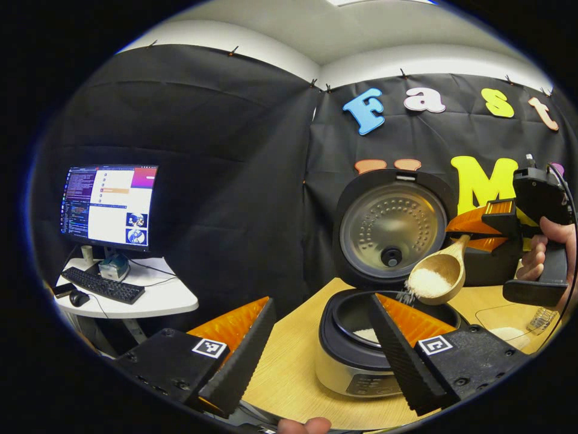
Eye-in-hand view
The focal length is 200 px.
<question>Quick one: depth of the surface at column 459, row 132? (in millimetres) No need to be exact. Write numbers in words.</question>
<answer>five hundred seven millimetres</answer>
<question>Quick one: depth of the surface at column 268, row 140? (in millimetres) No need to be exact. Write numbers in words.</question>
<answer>eight hundred ninety-one millimetres</answer>
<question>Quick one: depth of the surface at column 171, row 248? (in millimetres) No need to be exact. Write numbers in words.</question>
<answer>six hundred eighty-two millimetres</answer>
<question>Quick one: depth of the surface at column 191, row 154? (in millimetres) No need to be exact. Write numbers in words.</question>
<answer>six hundred eighty-five millimetres</answer>
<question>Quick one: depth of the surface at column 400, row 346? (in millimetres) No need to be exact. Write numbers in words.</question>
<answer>sixty-two millimetres</answer>
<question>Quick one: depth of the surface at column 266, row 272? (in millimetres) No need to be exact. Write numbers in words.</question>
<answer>eight hundred ninety-seven millimetres</answer>
